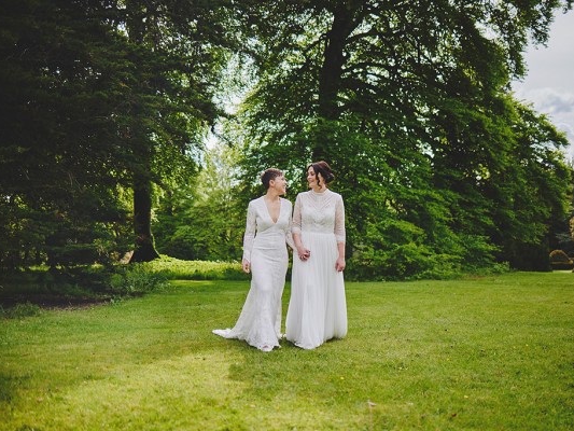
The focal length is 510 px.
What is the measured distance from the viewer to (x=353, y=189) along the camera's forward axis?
1811 cm

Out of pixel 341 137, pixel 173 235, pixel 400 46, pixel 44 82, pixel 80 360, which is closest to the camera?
pixel 80 360

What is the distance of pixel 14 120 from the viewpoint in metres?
10.1

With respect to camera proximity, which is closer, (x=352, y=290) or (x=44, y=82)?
(x=44, y=82)

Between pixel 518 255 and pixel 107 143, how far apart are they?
2356 cm

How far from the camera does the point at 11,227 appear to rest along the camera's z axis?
9.54 meters

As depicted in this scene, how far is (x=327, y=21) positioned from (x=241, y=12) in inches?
286

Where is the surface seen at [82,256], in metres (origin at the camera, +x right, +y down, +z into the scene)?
(-4.64, 0.94, 11.65)

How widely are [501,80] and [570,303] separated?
12035 mm

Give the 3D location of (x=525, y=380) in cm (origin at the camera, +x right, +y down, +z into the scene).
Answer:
(234, 162, 500)

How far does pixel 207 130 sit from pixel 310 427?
22092 mm

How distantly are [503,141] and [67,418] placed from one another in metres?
19.2

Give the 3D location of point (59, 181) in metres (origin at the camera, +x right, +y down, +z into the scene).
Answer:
(-4.69, -0.70, 10.60)

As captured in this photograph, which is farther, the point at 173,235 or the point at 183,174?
the point at 173,235

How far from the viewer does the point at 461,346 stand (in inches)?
256

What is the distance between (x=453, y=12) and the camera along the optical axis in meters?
18.4

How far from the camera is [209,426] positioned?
3872 millimetres

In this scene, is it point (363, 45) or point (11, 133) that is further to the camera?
point (363, 45)

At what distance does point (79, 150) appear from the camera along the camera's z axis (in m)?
11.4

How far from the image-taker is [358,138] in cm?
1754

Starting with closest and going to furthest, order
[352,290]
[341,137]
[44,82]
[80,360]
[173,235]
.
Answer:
[80,360] → [44,82] → [352,290] → [341,137] → [173,235]

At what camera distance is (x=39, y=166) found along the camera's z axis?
1026 cm

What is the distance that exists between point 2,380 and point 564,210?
2359cm
